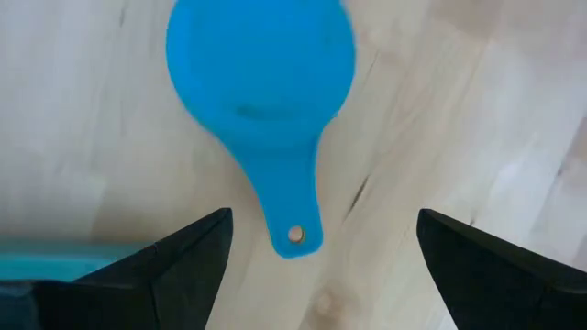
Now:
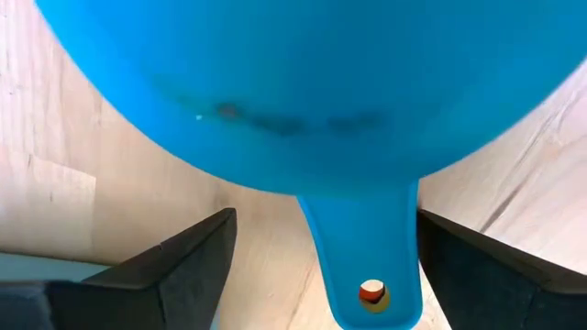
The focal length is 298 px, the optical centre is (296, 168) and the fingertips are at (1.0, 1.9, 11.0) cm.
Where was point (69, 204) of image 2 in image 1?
[80, 200]
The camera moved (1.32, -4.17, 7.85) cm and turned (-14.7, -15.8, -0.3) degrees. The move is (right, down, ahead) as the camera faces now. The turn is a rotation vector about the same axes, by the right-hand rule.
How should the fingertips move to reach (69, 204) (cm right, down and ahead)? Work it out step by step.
Match in image 1: (80, 200)
Lens distortion: small
Without the rotation = (80, 200) rotated by (14.7, 15.8, 0.3) degrees = (186, 123)
Shift in x = 186 - 69 = 117 px
Pixels from centre = 186 - 296 = -110 px
Depth = (focal length * move right - pixels from centre * move ahead) / shift = (298 * 1.32 - (-110) * 7.85) / 117 = (393.36 - (-863.5)) / 117 = 1256.86 / 117 = 10.7 cm
Right of the camera = (x - centre x) * depth / focal length = (69 - 296) * 10.7 / 298 = -8.2 cm
Down from the camera = (y - centre y) * depth / focal length = (204 - 168) * 10.7 / 298 = 1.3 cm
Offset = (right, down, depth) - fingertips = (-8.2, 1.3, 10.7) - (1.0, 1.9, 11.0) = (-9.2, -0.6, -0.3) cm
Between the fingers? no
